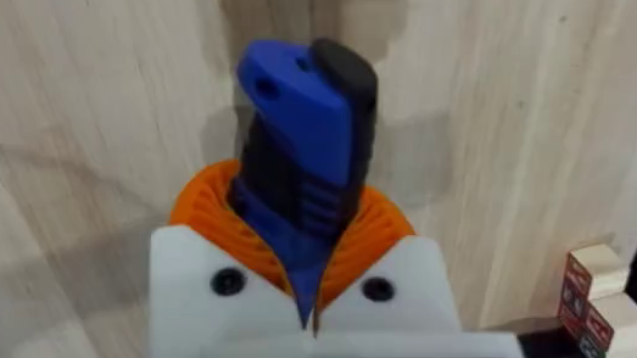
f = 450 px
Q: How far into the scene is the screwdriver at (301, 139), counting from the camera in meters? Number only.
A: 0.150
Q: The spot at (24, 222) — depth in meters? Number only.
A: 0.270
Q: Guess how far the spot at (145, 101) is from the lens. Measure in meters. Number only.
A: 0.243
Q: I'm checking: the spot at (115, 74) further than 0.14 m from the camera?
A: Yep
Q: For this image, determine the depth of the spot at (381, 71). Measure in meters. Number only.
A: 0.260
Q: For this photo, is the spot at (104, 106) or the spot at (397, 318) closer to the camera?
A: spot at (397, 318)
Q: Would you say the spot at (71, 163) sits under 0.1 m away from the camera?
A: Nope
